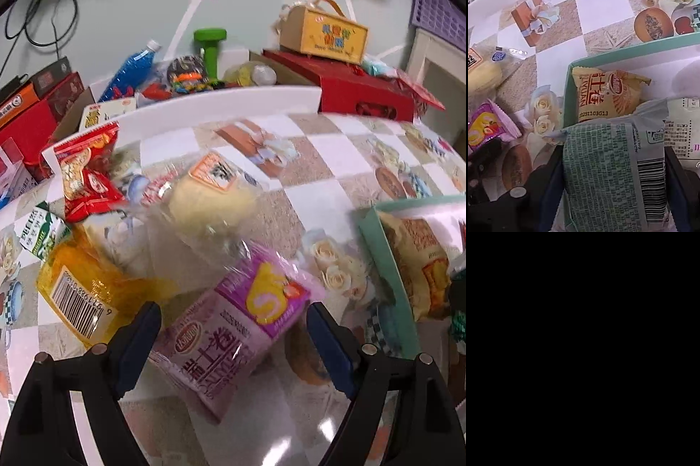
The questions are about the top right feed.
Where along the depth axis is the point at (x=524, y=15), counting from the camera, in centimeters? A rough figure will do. approximately 28 cm
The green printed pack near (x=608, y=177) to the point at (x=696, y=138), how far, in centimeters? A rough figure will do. approximately 8 cm
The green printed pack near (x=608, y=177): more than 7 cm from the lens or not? yes
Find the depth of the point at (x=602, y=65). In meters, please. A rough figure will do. approximately 0.19 m
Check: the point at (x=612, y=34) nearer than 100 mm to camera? no
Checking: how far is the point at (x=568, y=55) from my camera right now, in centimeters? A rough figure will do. approximately 23 cm
